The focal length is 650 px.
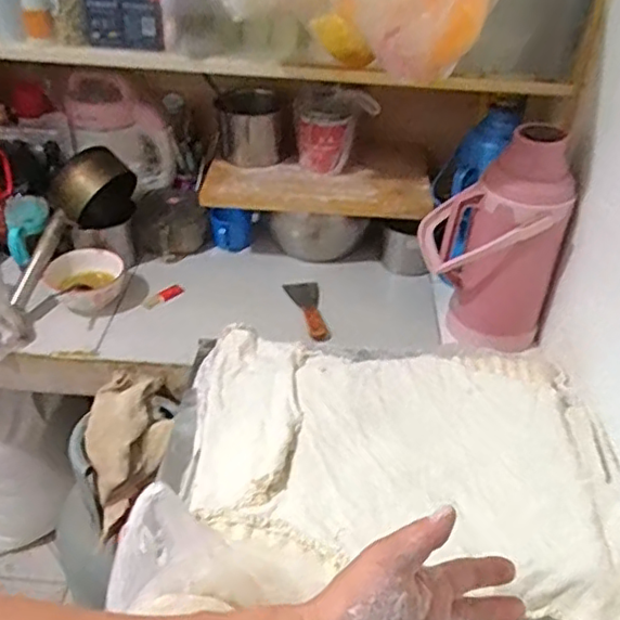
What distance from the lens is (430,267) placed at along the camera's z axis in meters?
1.178

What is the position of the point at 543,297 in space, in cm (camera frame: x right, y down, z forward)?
(39.7, -2.1, 110.7)

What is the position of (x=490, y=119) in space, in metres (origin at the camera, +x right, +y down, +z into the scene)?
(0.319, -0.336, 1.151)

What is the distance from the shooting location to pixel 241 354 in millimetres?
1009

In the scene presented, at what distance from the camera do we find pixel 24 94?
4.265 feet

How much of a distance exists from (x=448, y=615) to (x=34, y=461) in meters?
1.331

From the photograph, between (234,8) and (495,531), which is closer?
(495,531)

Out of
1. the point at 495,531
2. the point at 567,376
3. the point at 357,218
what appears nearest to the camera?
the point at 495,531

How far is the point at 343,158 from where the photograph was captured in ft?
4.197

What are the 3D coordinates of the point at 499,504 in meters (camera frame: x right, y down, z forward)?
(0.228, 0.234, 0.784)

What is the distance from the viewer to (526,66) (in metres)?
1.043

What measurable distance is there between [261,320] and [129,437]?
1.258ft

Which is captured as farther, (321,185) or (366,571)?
(321,185)

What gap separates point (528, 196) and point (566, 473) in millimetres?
425

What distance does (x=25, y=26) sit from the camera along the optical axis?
1027 millimetres

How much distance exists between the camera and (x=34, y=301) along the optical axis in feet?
3.924

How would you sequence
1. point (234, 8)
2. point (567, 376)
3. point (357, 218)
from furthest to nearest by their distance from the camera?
point (357, 218), point (567, 376), point (234, 8)

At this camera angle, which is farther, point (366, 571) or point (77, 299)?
point (77, 299)

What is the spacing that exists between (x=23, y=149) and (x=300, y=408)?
0.812 m

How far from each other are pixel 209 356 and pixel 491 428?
444 mm

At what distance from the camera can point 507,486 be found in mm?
804

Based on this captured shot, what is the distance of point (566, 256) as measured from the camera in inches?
42.67

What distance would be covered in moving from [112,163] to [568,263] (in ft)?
2.693
